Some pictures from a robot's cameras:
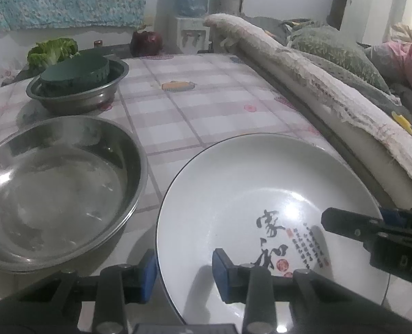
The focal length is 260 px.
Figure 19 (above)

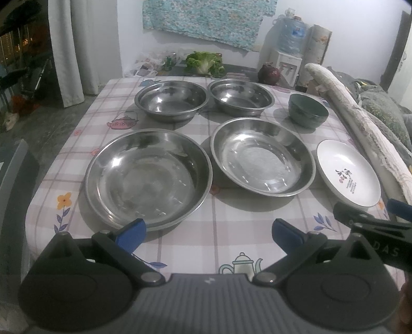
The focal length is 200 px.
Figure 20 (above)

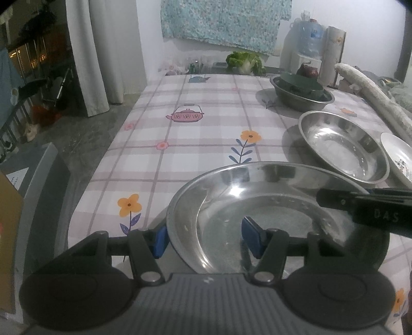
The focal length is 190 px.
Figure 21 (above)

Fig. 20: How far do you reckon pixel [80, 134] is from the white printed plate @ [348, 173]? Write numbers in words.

six hundred thirteen millimetres

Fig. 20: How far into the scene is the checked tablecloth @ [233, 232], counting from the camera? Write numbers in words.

two hundred sixty-one millimetres

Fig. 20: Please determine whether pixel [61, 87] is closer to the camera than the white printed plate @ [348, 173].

no

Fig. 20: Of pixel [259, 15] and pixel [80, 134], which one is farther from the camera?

pixel [259, 15]

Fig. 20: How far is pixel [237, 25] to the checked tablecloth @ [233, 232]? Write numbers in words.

two thousand one hundred twenty-eight millimetres

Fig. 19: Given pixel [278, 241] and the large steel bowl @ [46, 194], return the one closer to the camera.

pixel [278, 241]

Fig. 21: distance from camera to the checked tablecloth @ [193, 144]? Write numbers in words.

three hundred nine millimetres

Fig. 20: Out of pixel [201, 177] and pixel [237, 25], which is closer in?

pixel [201, 177]

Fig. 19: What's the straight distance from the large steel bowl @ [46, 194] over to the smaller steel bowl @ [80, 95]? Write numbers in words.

one hundred forty-eight millimetres

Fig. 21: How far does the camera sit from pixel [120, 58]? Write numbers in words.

one thousand three hundred thirty-one millimetres

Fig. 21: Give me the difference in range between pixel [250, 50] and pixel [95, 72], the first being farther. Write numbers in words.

six hundred nine millimetres

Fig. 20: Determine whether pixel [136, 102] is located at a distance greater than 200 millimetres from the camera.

yes

